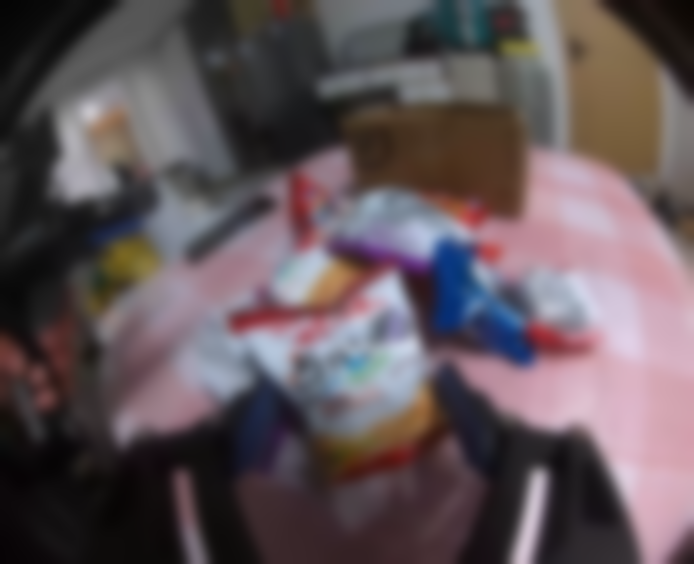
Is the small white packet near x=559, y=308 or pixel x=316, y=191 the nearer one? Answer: small white packet near x=559, y=308
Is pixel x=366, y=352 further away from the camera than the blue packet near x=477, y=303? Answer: No
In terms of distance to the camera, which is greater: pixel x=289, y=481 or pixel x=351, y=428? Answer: pixel x=289, y=481
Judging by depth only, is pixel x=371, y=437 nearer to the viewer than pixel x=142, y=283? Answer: Yes
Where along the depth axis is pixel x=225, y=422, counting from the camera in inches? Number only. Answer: 2.7
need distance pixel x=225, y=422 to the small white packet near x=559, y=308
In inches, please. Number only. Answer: 7.3
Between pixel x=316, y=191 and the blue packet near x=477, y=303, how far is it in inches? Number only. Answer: 8.0
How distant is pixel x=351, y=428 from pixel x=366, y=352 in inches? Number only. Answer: 1.3
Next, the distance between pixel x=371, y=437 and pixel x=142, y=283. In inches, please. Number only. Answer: 35.6
